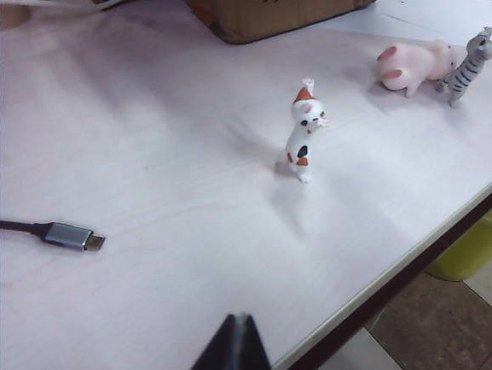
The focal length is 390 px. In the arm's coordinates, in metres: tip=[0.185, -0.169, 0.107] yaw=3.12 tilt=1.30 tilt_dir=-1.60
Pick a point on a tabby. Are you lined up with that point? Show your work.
Tabby: pixel (470, 56)
Spot straight below the gripper: below the image
Gap right in the image ≈ 0.140 m
Gap up in the image ≈ 0.214 m
Image right, in the arm's axes = (cos(yaw), sin(yaw)) = (cos(3.12), sin(3.12)) = (-1.000, 0.022)
Image up, in the arm's axes = (-sin(yaw), cos(yaw)) = (-0.022, -1.000)
Move = gap right * image right + gap up * image up = 0.140 * (-1.000, 0.022) + 0.214 * (-0.022, -1.000) = (-0.145, -0.211) m
Target = tip + move = (0.185, -0.169) + (-0.145, -0.211) = (0.040, -0.380) m
Distance to move = sqrt((-0.145)^2 + (-0.211)^2) = 0.256 m
Lined up (within 0.02 m)? 0.256 >= 0.02, so no
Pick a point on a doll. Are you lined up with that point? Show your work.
Doll: pixel (415, 61)
Spot straight below the gripper: below the image
Gap right in the image ≈ 0.112 m
Gap up in the image ≈ 0.234 m
Image right, in the arm's axes = (cos(yaw), sin(yaw)) = (cos(3.12), sin(3.12)) = (-1.000, 0.022)
Image up, in the arm's axes = (-sin(yaw), cos(yaw)) = (-0.022, -1.000)
Move = gap right * image right + gap up * image up = 0.112 * (-1.000, 0.022) + 0.234 * (-0.022, -1.000) = (-0.117, -0.232) m
Target = tip + move = (0.185, -0.169) + (-0.117, -0.232) = (0.068, -0.401) m
Distance to move = sqrt((-0.117)^2 + (-0.232)^2) = 0.260 m
Lined up (within 0.02 m)? 0.260 >= 0.02, so no
